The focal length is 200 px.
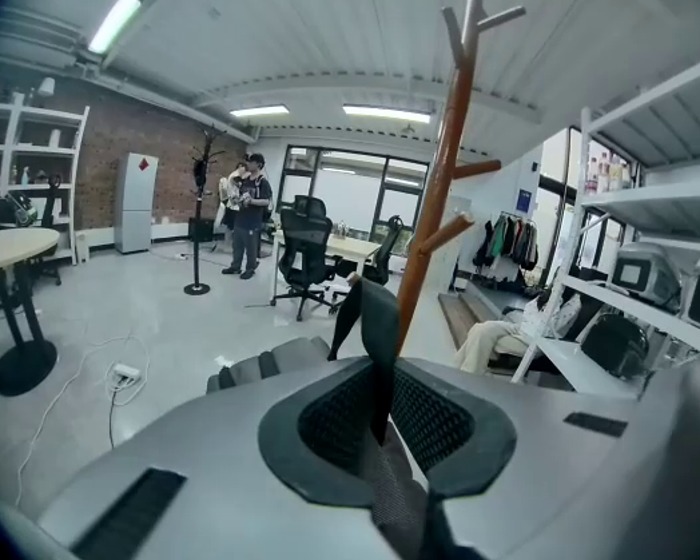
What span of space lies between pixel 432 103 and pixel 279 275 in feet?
10.601

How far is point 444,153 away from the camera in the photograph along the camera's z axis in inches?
8.25

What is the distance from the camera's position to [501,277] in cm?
332.3

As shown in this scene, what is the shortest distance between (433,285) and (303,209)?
2.839 m

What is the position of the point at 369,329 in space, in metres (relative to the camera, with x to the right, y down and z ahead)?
(0.009, 0.025, 0.100)

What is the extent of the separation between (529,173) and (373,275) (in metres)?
4.001

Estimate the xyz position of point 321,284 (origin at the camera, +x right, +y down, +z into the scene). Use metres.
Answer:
(-0.287, 0.041, 2.012)

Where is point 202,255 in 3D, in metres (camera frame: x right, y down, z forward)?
(-2.538, -0.362, 3.103)

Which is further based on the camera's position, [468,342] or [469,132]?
[469,132]

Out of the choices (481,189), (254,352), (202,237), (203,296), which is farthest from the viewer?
(202,237)

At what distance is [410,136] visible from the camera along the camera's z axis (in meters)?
3.349

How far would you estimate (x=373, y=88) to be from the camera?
5.958ft

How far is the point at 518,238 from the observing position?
2.887 m

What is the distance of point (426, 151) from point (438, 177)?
4261mm

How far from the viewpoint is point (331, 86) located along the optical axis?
1.922 meters

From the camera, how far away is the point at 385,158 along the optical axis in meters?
3.787

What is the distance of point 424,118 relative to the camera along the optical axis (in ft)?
6.431

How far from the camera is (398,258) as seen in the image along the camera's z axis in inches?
152.07

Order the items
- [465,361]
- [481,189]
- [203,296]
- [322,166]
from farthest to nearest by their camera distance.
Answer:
[322,166], [481,189], [203,296], [465,361]

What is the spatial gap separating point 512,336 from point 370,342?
4.806ft

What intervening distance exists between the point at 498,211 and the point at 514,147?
4.160 feet

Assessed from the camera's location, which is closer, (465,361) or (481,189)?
(465,361)

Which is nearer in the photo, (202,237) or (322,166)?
(202,237)
